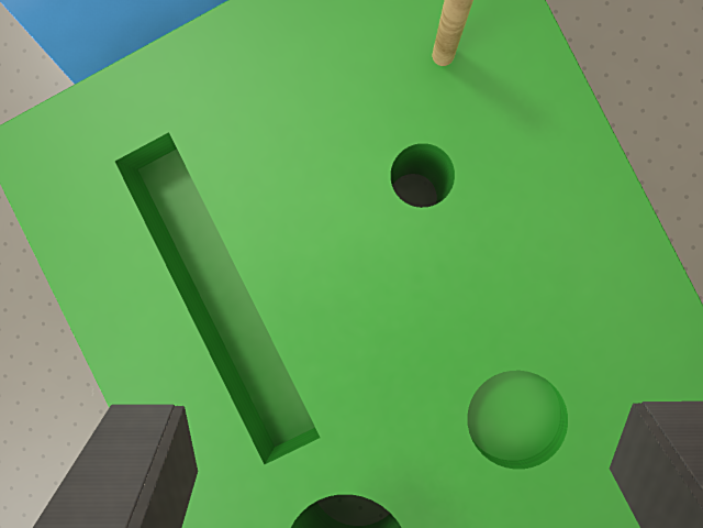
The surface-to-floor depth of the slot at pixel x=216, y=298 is 0.6 inches.
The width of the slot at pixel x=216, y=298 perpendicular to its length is 0.7 inches.
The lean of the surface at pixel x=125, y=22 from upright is 31 deg.
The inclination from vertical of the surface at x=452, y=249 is 90 deg.
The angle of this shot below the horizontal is 86 deg.
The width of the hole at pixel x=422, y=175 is 0.7 inches.
